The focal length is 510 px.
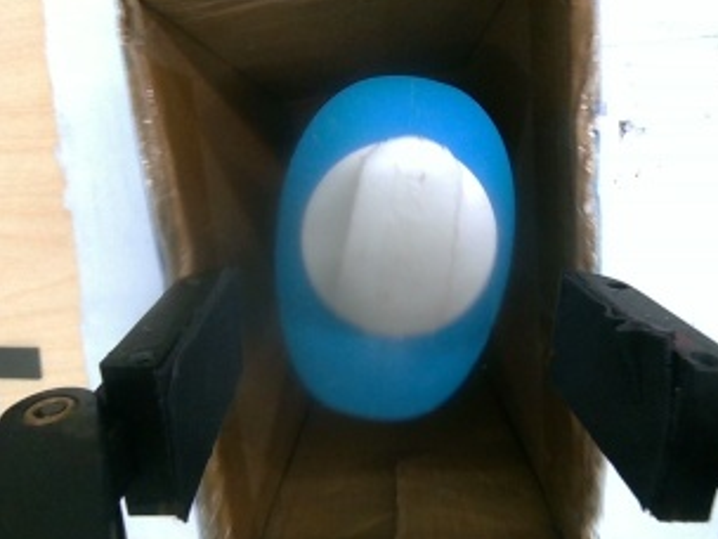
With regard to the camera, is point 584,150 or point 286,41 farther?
point 286,41

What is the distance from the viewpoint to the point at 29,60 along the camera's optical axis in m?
0.29

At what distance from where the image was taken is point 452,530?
0.14 meters

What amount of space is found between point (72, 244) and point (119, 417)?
11.14 inches

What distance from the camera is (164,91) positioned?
0.387 feet

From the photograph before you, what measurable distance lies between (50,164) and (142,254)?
8.2cm

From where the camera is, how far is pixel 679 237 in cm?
27.1

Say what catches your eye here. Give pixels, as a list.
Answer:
- bottle (388,244)

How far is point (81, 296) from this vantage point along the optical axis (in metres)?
0.31

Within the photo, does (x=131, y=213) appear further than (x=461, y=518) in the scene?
Yes

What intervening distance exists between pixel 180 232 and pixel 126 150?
0.20m

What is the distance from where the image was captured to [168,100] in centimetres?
12.0

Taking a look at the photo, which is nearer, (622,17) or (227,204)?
(227,204)

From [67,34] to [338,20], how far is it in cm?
21.6

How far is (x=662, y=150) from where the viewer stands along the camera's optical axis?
10.43 inches

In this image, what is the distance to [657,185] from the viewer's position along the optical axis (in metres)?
0.27

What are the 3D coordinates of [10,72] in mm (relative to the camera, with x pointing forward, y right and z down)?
(295, -206, -117)

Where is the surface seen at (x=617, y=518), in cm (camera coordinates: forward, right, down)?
(29.4, 14.7, 14.2)
